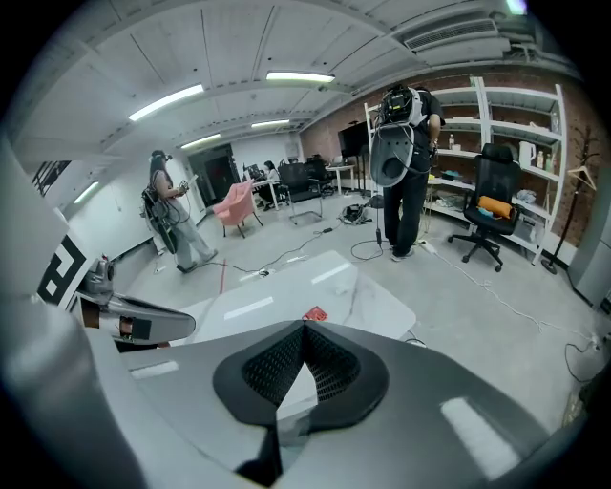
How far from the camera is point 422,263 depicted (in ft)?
3.57

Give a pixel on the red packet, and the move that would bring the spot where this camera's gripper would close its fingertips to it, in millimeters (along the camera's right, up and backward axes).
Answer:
(315,314), offset (37, -157, -335)

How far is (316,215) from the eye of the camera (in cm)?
255.9

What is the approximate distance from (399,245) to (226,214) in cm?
236.5

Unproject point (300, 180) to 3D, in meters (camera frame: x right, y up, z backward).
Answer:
(-0.100, 1.154, -2.301)

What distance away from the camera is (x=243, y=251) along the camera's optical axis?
1.84 meters

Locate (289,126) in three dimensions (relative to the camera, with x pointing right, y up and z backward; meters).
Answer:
(-0.641, 4.806, -4.630)

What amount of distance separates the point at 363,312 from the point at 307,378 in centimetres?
24.8

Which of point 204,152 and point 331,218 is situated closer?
point 331,218

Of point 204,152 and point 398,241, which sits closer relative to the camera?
point 398,241

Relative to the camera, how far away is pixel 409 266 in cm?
109.7

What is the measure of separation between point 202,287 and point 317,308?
4.715 ft

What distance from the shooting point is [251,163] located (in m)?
5.04

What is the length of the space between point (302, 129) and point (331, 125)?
5.970 ft

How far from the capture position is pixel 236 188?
98.24 inches

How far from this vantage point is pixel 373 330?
358 mm

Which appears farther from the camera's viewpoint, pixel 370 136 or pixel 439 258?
pixel 370 136

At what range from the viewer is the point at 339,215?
2.36m
